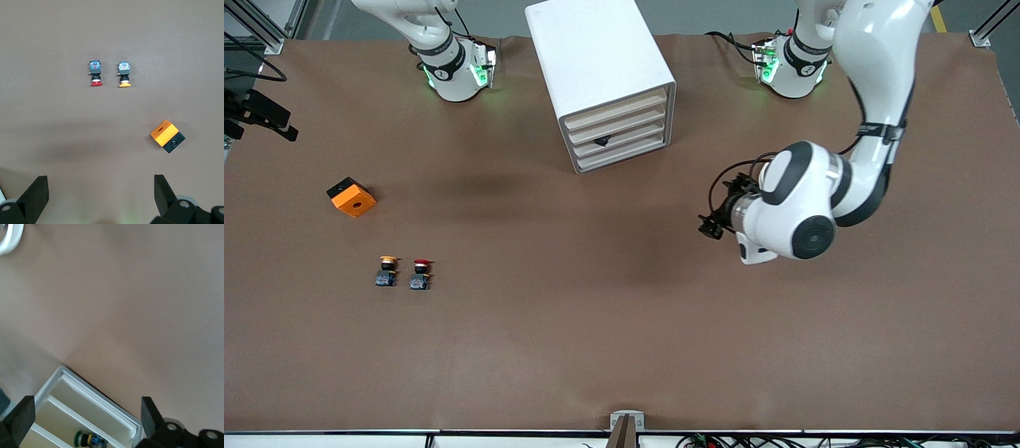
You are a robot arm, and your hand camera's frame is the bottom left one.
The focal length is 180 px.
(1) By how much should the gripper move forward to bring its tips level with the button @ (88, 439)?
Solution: 0.258 m from the fingertips.
